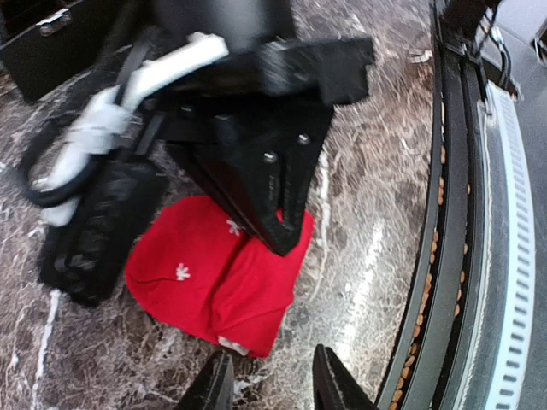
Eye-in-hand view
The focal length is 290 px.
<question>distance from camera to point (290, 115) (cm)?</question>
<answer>About 11.0cm from the camera.</answer>
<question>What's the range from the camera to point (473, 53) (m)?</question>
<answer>0.307m or so.</answer>
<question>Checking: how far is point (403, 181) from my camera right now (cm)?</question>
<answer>Its depth is about 20.7cm.</answer>
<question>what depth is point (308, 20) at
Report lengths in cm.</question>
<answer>About 30.6cm from the camera.</answer>
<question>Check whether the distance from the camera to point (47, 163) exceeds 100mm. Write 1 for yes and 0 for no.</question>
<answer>1</answer>
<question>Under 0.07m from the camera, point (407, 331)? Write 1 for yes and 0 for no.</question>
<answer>0</answer>
